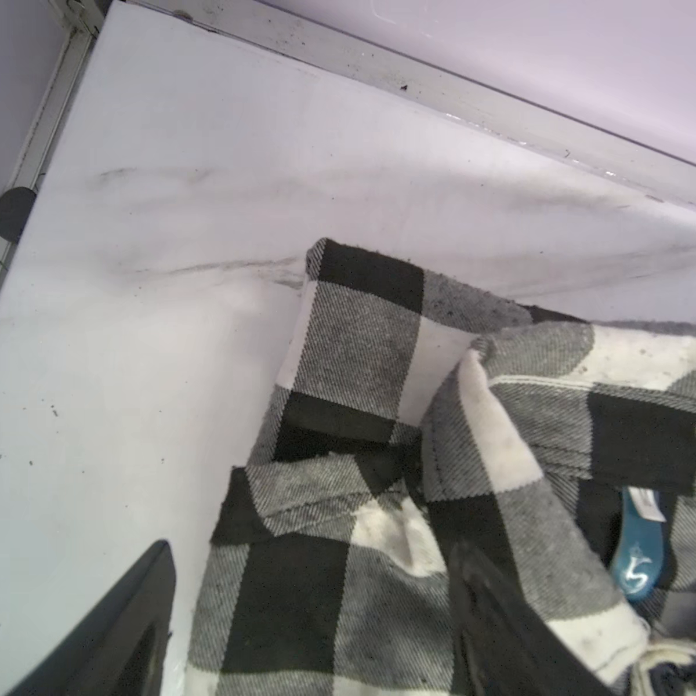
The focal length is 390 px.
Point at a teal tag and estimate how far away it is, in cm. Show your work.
Position in the image: (637, 561)
Edge pixels: (619, 543), (663, 550)
Apparent size = sqrt((663 - 619)^2 + (550 - 543)^2) = 45 px
Actual size: about 1.4 cm
Distance = focal length * actual size / apparent size = 390 * 1.4 / 45 = 12.1 cm
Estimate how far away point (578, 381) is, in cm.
12.2
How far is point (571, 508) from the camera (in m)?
0.123
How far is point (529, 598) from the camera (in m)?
0.099
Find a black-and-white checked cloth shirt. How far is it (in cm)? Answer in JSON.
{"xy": [471, 416], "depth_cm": 10.9}
